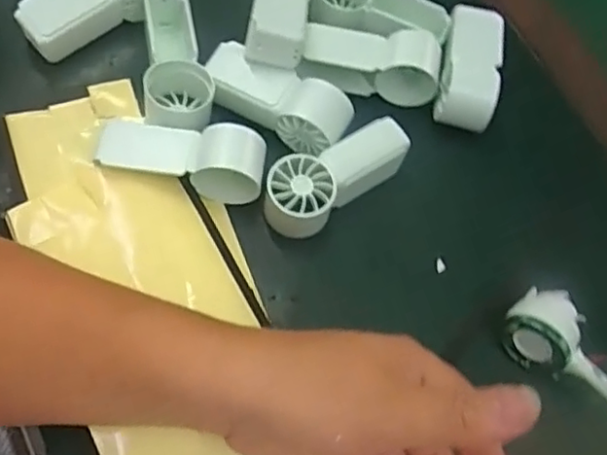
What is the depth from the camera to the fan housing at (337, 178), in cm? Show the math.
Edges: (266, 221), (396, 122)
Real size across the view: about 9.8 cm
Size in the image = sqrt((396 - 266)^2 + (221 - 122)^2) = 163 px
Focal length: about 640 px
Depth = focal length * real size / size in the image = 640 * 9.8 / 163 = 38.5 cm
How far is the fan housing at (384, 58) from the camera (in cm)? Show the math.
Edges: (302, 58), (440, 66)
Real size across the view: about 8.9 cm
Size in the image = sqrt((440 - 302)^2 + (66 - 58)^2) = 138 px
Depth = focal length * real size / size in the image = 640 * 8.9 / 138 = 41.3 cm
